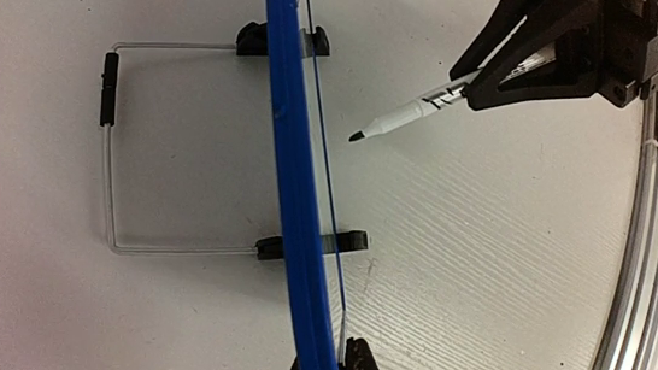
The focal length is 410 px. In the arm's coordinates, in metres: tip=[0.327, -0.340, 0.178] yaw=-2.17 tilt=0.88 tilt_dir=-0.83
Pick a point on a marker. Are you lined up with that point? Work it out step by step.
Marker: pixel (448, 94)
Going straight down, the gripper lands at: (268, 325)
Gap right in the picture ~ 0.065 m
Gap up in the picture ~ 0.106 m
Picture right, in the arm's axes = (cos(yaw), sin(yaw)) = (cos(-2.17), sin(-2.17)) = (-0.564, -0.826)
Picture up, in the arm's axes = (-sin(yaw), cos(yaw)) = (0.826, -0.564)
Move = gap right * picture right + gap up * picture up = 0.065 * (-0.564, -0.826) + 0.106 * (0.826, -0.564) = (0.051, -0.113) m
New position = tip + move = (0.327, -0.340) + (0.051, -0.113) = (0.378, -0.453) m
Length of the move = sqrt(0.051**2 + (-0.113)**2) = 0.124 m
Lined up (within 0.02 m)? 0.124 >= 0.02, so no
